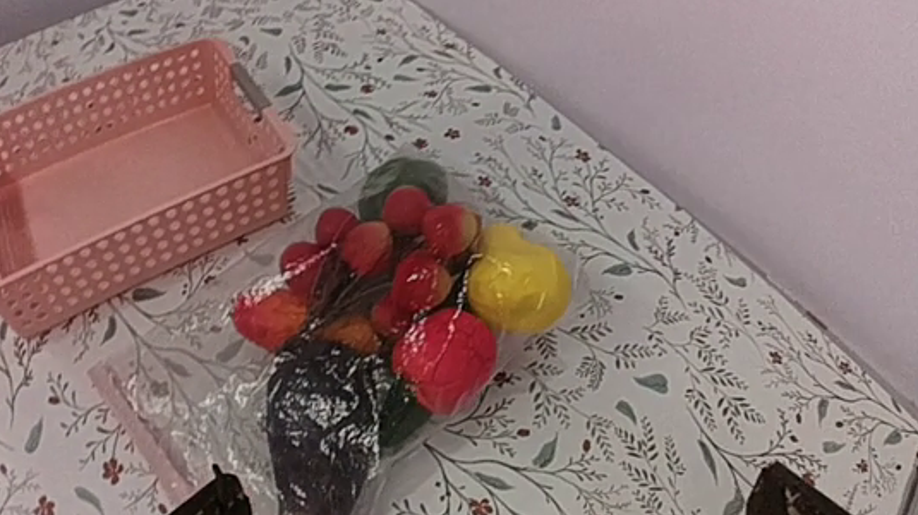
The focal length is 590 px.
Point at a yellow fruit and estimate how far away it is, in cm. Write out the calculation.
Position in the image: (520, 285)
Edge pixels: (473, 268), (570, 297)
Size in pixels = sqrt((570 - 473)^2 + (297 - 268)^2) = 101 px
Actual size ≈ 7.2 cm
Distance = focal length * actual size / size in pixels = 590 * 7.2 / 101 = 42.1 cm
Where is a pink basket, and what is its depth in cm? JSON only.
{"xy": [117, 177], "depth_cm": 48.7}
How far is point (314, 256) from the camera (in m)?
0.400
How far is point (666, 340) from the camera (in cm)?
49.8
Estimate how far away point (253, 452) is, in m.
0.363
